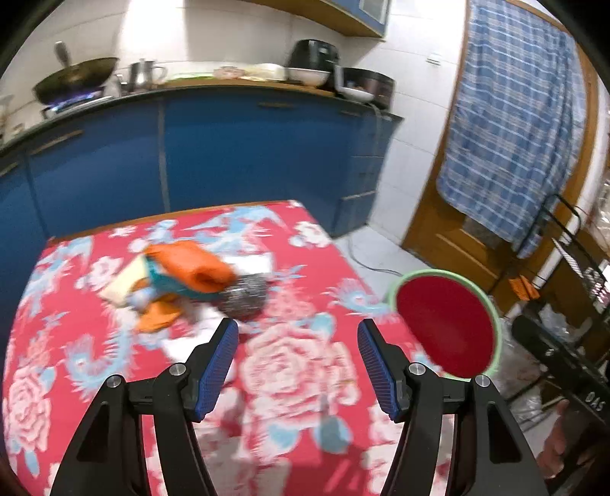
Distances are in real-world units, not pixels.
distance point [341, 108] to point [236, 380] - 990 mm
red floral tablecloth position in the image - [305, 374]
orange wrapper in frame - yes
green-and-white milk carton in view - no
steel wool ball (x, y) - [242, 296]
